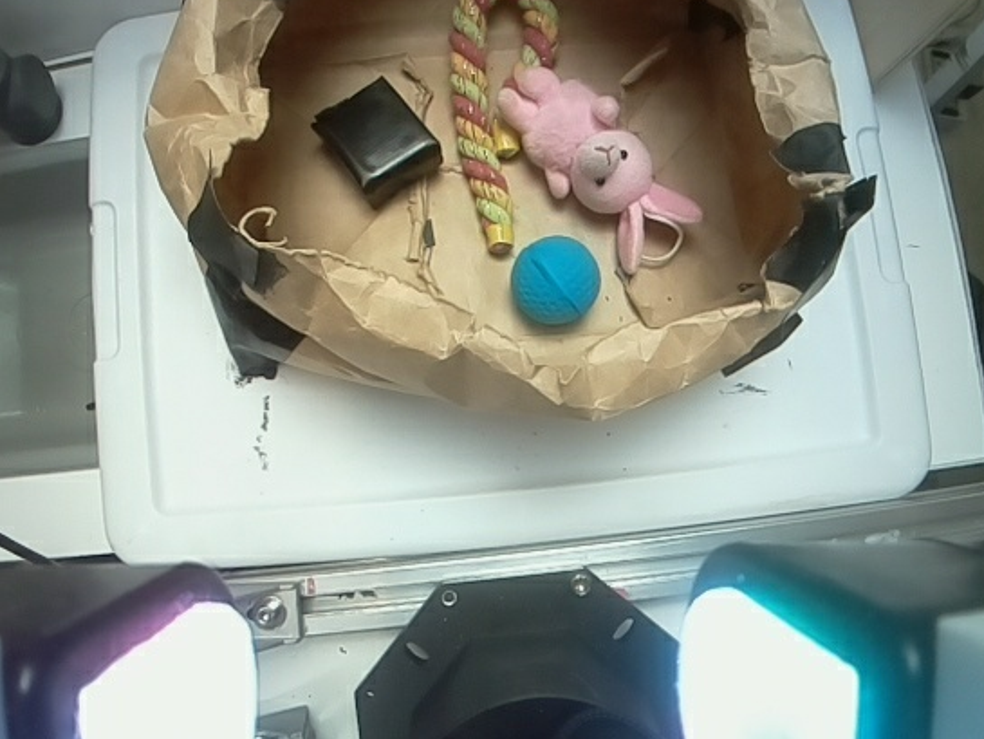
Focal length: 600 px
> I'd like to know the width of the box. Reply in plain English.
Approximately 40 millimeters.
> Where along the depth axis is the box, counting from the camera? Reply in plain English.
I'd estimate 273 millimeters.
